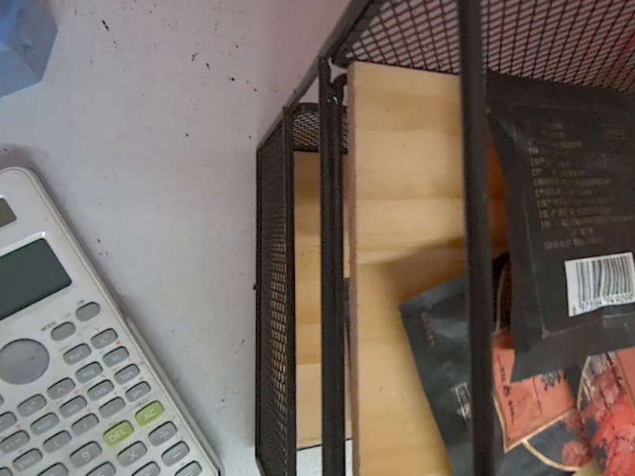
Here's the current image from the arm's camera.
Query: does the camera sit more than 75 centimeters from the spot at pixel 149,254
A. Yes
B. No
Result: B.
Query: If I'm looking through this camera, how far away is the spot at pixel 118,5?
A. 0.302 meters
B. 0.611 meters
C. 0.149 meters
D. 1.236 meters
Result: A.
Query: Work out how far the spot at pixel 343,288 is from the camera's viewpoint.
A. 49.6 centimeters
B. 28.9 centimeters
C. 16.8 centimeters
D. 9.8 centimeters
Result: C.
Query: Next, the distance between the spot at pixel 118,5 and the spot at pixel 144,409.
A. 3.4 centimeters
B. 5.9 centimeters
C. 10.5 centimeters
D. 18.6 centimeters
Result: D.
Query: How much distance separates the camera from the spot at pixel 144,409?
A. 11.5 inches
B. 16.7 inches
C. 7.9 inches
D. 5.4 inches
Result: A.
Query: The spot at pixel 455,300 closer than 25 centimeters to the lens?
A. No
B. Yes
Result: B.
